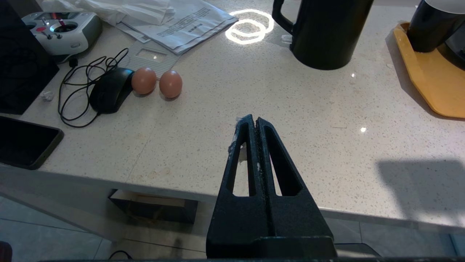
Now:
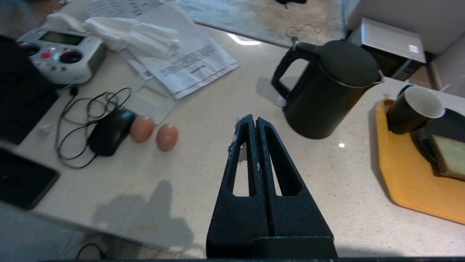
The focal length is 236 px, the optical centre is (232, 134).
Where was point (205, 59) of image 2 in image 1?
[201, 19]
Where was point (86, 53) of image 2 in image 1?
[81, 23]
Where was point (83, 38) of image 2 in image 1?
[76, 13]
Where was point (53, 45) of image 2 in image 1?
[49, 21]
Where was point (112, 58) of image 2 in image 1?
[108, 31]
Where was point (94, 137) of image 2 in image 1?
[95, 96]
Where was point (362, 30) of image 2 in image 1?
out of view
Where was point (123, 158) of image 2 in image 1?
[127, 112]
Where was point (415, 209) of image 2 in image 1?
out of view
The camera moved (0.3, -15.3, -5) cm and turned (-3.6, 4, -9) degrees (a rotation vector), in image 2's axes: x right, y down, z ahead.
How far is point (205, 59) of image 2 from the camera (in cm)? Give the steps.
In image 1: (201, 19)
Lens distortion: small
Without the rotation = (201, 19) rotated by (3.6, -4, 9) degrees = (203, -6)
Parallax in y = -6 - 59 = -65 px
Pixels from centre = -6 - 134 = -140 px
Depth = (focal length * move down - pixels from centre * move ahead) / parallax = (236 * (-15.3) - (-140) * (-5)) / (-65) = (-3610.8 - 700) / (-65) = -4310.8 / (-65) = 66.3 cm
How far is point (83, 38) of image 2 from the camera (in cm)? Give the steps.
In image 1: (76, 13)
Lens distortion: small
Without the rotation = (76, 13) rotated by (3.6, -4, 9) degrees = (69, -40)
Parallax in y = -40 - 38 = -78 px
Pixels from centre = -40 - 134 = -174 px
Depth = (focal length * move down - pixels from centre * move ahead) / parallax = (236 * (-15.3) - (-174) * (-5)) / (-78) = (-3610.8 - 870) / (-78) = -4480.8 / (-78) = 57.4 cm
